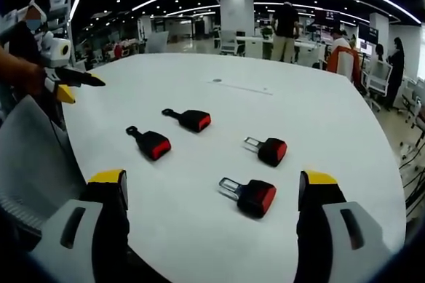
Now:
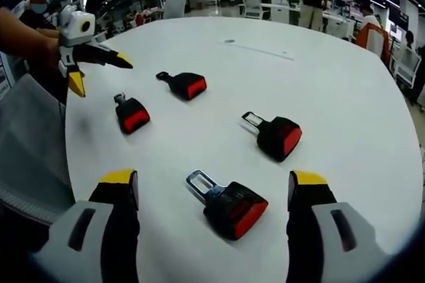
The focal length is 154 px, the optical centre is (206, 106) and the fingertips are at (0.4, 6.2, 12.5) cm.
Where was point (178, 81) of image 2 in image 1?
[187, 117]
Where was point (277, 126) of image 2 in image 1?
[270, 144]
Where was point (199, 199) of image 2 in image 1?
[231, 196]
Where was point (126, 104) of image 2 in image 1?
[146, 136]
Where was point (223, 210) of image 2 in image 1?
[251, 196]
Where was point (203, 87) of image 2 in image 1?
[208, 122]
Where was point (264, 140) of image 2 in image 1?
[263, 154]
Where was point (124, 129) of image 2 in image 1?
[150, 156]
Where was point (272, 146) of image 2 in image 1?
[269, 157]
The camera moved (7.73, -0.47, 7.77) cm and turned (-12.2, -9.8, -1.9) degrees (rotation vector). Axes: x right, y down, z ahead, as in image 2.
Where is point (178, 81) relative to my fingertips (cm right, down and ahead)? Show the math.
Same point in image 1: (187, 117)
Lens distortion: small
Corrected for the turn = (187, 117) rotated by (12.2, 9.8, 1.9) degrees = (214, 84)
Parallax in x = 214 - 178 = 36 px
Pixels from centre = 214 - 206 = 8 px
Depth = (focal length × move right - pixels from centre × move ahead) / parallax = (154 × 7.73 - 8 × 7.77) / 36 = (1190.42 - 62.16) / 36 = 1128.26 / 36 = 31.3 cm
Right of the camera = (x - centre x) × depth / focal length = (178 - 206) × 31.3 / 154 = -5.7 cm
Down from the camera = (y - centre y) × depth / focal length = (81 - 106) × 31.3 / 154 = -5.1 cm
From the fingertips = (right, down, depth) - fingertips = (-5.7, -5.1, 31.3) - (0.4, 6.2, 12.5) = (-6.1, -11.3, 18.8) cm
Between the fingers? no
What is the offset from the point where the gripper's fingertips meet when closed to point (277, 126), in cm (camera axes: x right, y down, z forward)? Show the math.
Same point in image 1: (270, 144)
Lens distortion: too large to triangulate
Depth ≈ 18.3 cm
Right of the camera ≈ 9.2 cm
Down from the camera ≈ 2.6 cm
From the fingertips = (right, down, depth) - fingertips = (9.2, 2.6, 18.3) - (0.4, 6.2, 12.5) = (8.8, -3.6, 5.8) cm
Between the fingers? no
